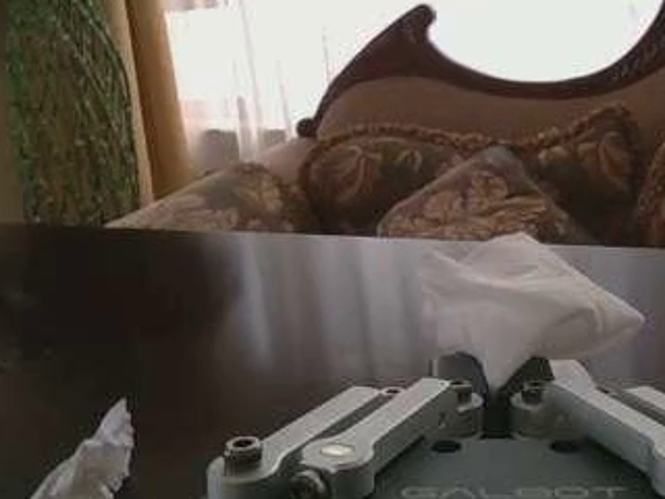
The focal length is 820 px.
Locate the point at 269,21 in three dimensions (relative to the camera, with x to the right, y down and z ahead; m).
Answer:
(-0.201, -0.735, 2.625)

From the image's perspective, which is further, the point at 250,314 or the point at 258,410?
the point at 250,314

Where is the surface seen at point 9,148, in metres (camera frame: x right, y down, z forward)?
(-1.112, -0.358, 2.982)

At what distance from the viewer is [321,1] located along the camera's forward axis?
2518 millimetres

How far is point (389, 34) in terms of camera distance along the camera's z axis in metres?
1.855

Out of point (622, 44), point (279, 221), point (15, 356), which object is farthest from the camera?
point (622, 44)

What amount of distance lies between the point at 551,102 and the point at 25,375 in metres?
1.391

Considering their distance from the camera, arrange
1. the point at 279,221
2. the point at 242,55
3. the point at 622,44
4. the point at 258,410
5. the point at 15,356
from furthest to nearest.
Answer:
the point at 242,55
the point at 622,44
the point at 279,221
the point at 15,356
the point at 258,410

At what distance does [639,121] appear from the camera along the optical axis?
4.951 feet

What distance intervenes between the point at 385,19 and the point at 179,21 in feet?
2.543

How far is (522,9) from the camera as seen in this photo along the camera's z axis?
225.5cm

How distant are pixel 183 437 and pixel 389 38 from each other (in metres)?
1.585

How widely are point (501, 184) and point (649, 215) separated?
0.275 meters

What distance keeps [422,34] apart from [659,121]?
59.5cm

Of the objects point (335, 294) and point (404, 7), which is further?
point (404, 7)

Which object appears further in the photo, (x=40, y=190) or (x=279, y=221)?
(x=40, y=190)

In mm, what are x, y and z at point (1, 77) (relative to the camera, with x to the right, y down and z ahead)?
(-1130, -596, 2932)

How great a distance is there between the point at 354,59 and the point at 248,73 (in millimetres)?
893

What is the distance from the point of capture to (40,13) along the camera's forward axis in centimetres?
207.0

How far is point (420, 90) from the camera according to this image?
1813 millimetres

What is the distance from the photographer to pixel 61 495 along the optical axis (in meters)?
0.339

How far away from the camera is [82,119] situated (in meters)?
2.197

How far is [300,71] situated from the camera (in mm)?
2637
